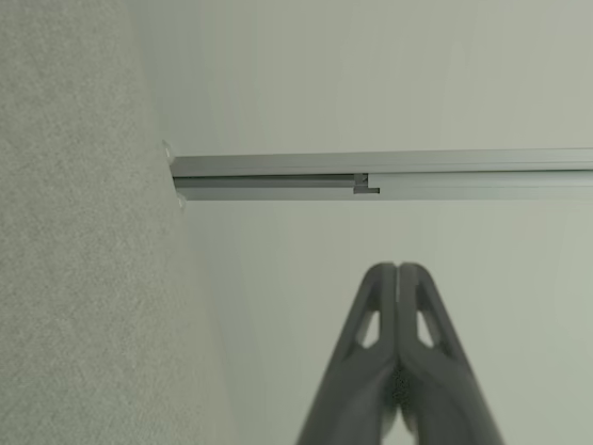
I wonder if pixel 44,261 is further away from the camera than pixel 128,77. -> no
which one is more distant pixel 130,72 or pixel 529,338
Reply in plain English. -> Pixel 529,338 is farther.
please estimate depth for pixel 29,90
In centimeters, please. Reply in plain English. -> That's 24.6 centimetres.
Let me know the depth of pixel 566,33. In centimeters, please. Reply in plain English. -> That's 46.4 centimetres.
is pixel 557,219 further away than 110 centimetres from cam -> no
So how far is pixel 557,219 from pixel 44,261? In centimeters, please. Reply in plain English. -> ~51.5 centimetres
